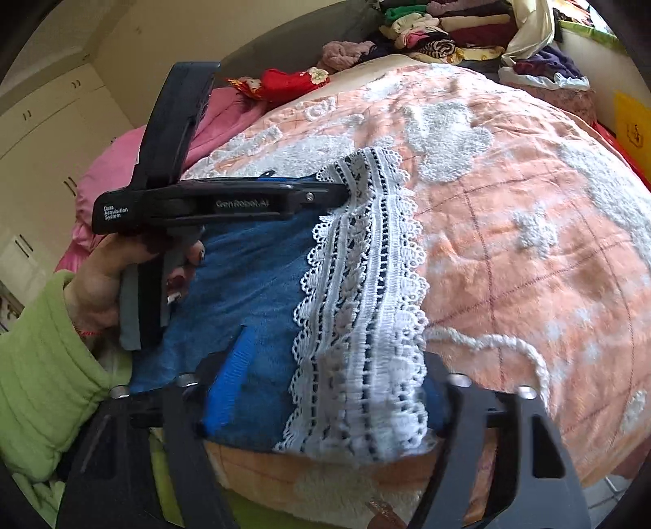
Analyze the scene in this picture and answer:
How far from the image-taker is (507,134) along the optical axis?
157mm

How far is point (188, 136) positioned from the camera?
0.12 m

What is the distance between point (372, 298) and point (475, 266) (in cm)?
5.8

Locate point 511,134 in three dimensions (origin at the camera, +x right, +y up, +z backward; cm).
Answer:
(17.1, 12.1, -15.4)

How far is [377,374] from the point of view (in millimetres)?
78

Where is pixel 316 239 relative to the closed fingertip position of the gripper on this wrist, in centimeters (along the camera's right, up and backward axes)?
(-0.5, 5.4, -2.8)

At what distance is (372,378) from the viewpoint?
0.08 m

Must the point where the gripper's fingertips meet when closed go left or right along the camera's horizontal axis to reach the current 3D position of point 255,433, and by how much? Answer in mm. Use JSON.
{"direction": "left", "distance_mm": 36}

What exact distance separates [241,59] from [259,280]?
231.3 cm

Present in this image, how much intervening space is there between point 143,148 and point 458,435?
0.18m

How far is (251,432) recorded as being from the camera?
0.346 feet

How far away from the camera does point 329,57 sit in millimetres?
1199

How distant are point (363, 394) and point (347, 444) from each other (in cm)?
2.0

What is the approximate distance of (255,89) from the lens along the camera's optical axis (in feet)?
3.14

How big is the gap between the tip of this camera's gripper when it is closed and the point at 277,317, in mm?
28

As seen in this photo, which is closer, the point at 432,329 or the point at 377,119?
the point at 432,329

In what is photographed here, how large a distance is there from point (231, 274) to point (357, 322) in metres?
0.12

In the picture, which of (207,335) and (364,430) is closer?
(364,430)

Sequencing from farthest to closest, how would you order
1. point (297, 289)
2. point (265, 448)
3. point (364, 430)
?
point (297, 289) > point (265, 448) > point (364, 430)

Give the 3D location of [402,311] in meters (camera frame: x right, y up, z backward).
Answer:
(0.031, -0.017, -0.093)

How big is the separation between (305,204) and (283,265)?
42 mm

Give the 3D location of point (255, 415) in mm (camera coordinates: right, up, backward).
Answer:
(-35, -76, -109)

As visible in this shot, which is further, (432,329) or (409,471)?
(432,329)

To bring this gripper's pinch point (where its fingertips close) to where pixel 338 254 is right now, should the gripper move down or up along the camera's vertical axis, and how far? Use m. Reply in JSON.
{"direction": "up", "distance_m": 0.044}

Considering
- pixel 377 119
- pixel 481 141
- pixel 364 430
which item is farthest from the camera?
pixel 377 119

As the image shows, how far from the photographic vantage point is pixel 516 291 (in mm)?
91

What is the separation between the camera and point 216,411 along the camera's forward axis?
6.4 centimetres
